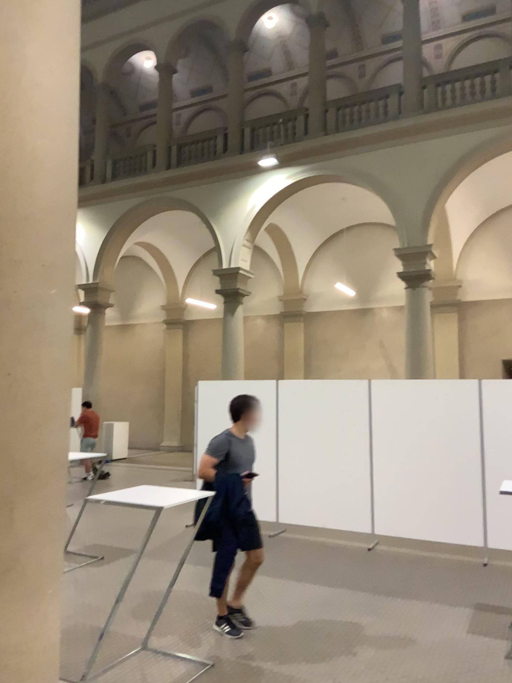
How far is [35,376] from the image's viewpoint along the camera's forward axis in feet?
8.06

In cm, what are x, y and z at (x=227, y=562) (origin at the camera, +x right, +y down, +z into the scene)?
(-20, 162, 402)

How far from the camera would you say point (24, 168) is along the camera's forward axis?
8.25 feet

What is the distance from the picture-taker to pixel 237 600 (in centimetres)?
414

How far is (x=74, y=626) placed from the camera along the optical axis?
412cm

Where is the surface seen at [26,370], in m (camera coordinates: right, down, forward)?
(-0.98, 0.16, 2.44)

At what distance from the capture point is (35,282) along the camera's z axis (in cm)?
249

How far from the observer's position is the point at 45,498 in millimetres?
2453

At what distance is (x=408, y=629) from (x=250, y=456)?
5.54 ft

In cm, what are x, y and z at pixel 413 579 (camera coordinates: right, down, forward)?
(139, 215, 498)

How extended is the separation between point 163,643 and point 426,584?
2334 mm

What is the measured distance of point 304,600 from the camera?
4.61 m

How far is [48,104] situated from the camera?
2.60 m

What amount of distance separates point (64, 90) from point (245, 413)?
8.13ft

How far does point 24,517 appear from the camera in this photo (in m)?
2.38
